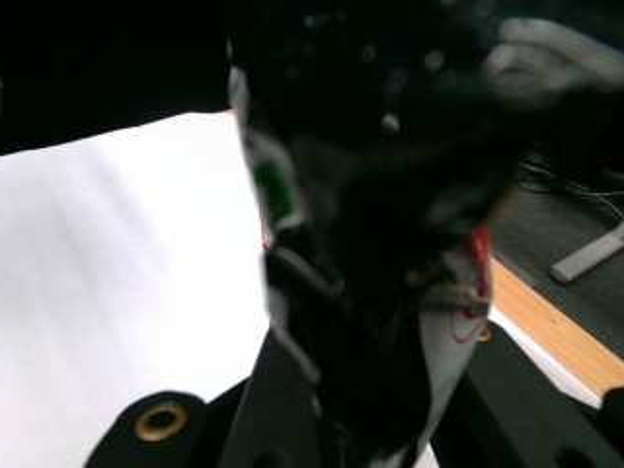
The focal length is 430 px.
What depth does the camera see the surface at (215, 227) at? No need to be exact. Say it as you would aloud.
eighteen inches
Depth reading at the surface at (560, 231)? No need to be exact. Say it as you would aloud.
sixty inches
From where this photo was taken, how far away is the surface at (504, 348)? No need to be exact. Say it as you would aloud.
three inches
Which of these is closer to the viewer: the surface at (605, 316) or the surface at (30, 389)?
the surface at (30, 389)
